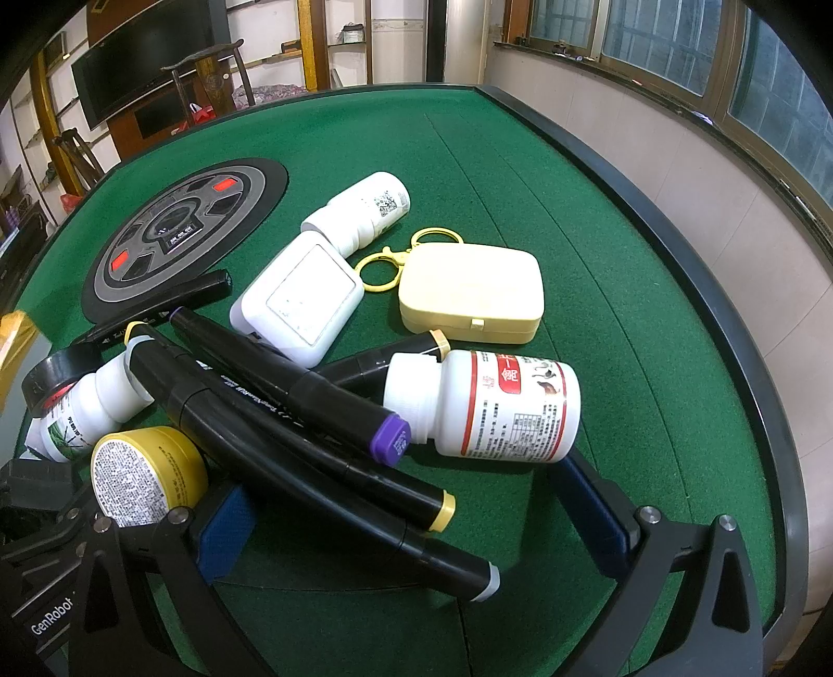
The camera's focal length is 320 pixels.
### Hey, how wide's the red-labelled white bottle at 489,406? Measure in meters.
0.033

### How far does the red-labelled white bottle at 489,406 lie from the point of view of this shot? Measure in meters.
0.087

